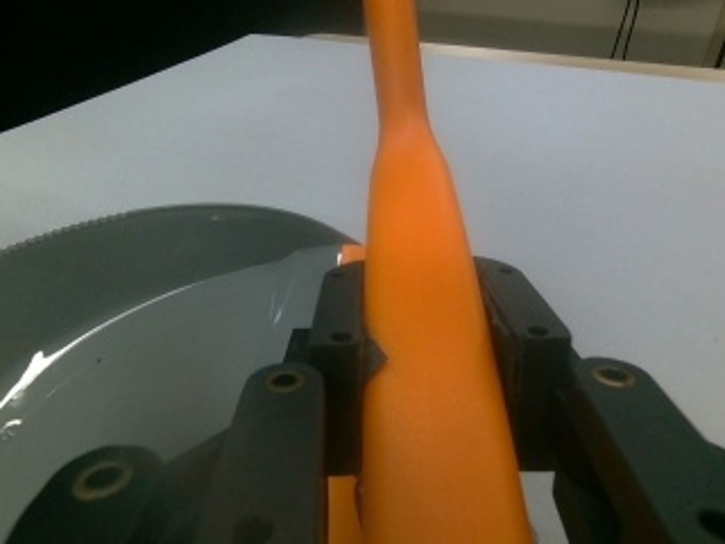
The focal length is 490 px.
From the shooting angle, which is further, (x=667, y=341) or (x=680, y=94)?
(x=680, y=94)

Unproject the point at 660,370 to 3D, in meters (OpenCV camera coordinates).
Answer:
(0.094, 0.031, 0.153)

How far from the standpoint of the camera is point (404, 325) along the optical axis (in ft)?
0.286

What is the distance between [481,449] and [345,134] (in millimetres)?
271

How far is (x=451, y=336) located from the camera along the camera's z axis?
8.5cm

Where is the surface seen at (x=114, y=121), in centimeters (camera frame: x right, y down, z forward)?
(-18.5, -11.3, 37.0)

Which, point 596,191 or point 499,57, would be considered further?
point 499,57

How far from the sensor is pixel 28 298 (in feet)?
0.591

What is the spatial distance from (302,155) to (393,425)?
0.244m

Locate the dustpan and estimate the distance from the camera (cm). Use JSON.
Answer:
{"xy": [121, 329], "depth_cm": 19.3}

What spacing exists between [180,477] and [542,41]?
4.924 ft

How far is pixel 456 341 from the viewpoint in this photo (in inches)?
3.31

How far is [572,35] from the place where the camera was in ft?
4.171

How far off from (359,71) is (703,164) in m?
0.266

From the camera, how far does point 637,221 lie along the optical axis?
0.216m

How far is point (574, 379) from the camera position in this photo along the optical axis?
0.228 feet

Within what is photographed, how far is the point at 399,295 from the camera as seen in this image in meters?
0.093

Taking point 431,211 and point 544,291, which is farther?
point 544,291

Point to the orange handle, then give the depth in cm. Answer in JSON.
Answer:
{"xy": [415, 227], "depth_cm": 11.4}
